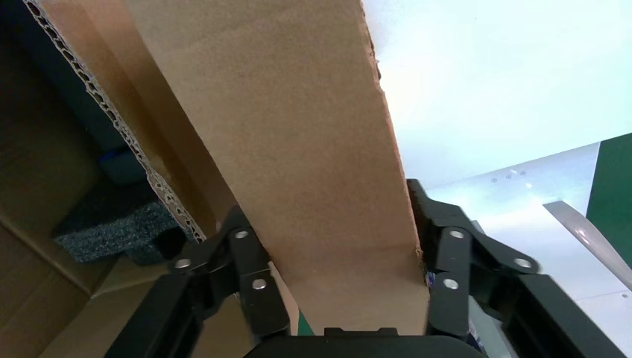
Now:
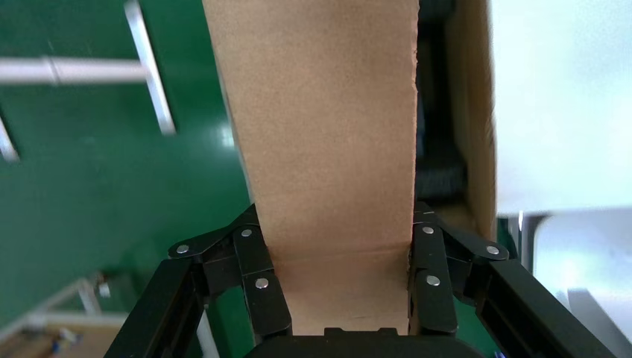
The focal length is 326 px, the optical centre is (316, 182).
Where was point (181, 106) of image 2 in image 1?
out of view
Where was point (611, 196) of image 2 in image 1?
[471, 166]
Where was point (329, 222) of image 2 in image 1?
moved
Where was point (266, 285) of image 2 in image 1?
on the gripper
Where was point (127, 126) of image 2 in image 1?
out of view
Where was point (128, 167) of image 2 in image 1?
out of view
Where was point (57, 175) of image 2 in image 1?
out of view
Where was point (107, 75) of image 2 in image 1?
out of view
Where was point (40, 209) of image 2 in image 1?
out of view
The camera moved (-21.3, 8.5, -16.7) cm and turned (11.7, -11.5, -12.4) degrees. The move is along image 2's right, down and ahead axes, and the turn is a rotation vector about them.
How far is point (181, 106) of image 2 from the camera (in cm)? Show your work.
In image 1: out of view, so can't triangulate
Depth by eye ≈ 121.9 cm
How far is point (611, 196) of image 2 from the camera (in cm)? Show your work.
In image 1: (471, 166)
Lens distortion: small
Corrected for the turn = (471, 166) rotated by (-11.7, 11.5, 12.4) degrees = (558, 282)
Disparity in y = 282 - 196 = 86 px
Pixels from centre = 282 - 182 = 100 px
Depth = (focal length × move down - pixels from centre × move ahead) / disparity = (326 × 8.5 - 100 × (-16.7)) / 86 = (2771 - (-1670)) / 86 = 4441 / 86 = 51.6 cm
